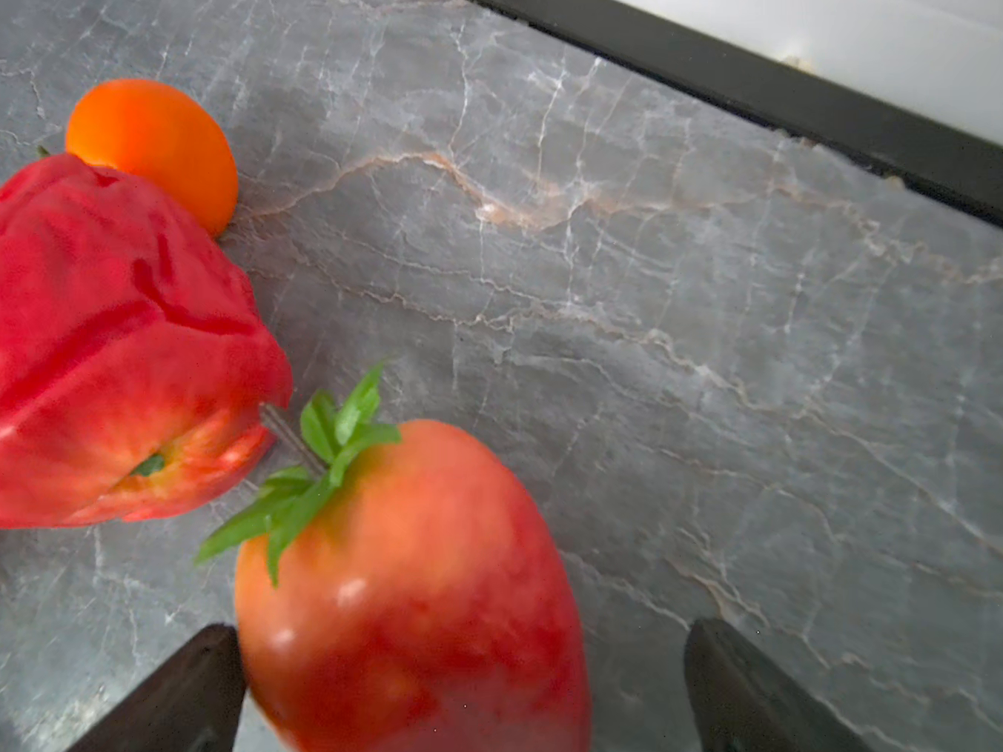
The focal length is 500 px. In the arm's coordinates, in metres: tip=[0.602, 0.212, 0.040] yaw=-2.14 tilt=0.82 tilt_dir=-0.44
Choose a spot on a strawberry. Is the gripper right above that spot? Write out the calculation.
Strawberry: pixel (406, 536)
Where the gripper would land: (466, 646)
Error right in the picture ≈ -0.007 m
Error up in the picture ≈ 0.018 m
Picture right, in the arm's axes = (cos(yaw), sin(yaw)) = (cos(-2.14), sin(-2.14)) = (-0.539, -0.842)
Picture up, in the arm's axes = (-sin(yaw), cos(yaw)) = (0.842, -0.539)
Move = error right × picture right + error up × picture up = -0.007 × (-0.539, -0.842) + 0.018 × (0.842, -0.539) = (0.019, -0.004) m
Target = tip + move = (0.602, 0.212) + (0.019, -0.004) = (0.621, 0.208) m
Distance to move = √(0.019² + (-0.004)²) = 0.019 m
Lined up (within 0.02 m)? 0.019 < 0.02, so yes
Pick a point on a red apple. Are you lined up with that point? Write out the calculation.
Red apple: pixel (75, 352)
Where the gripper would land: (466, 646)
Error right in the picture ≈ -0.064 m
Error up in the picture ≈ 0.046 m
Picture right, in the arm's axes = (cos(yaw), sin(yaw)) = (cos(-2.14), sin(-2.14)) = (-0.539, -0.842)
Picture up, in the arm's axes = (-sin(yaw), cos(yaw)) = (0.842, -0.539)
Move = error right × picture right + error up × picture up = -0.064 × (-0.539, -0.842) + 0.046 × (0.842, -0.539) = (0.073, 0.029) m
Target = tip + move = (0.602, 0.212) + (0.073, 0.029) = (0.675, 0.241) m
Distance to move = √(0.073² + 0.029²) = 0.079 m
Lined up (within 0.02 m)? 0.079 ≥ 0.02, so no
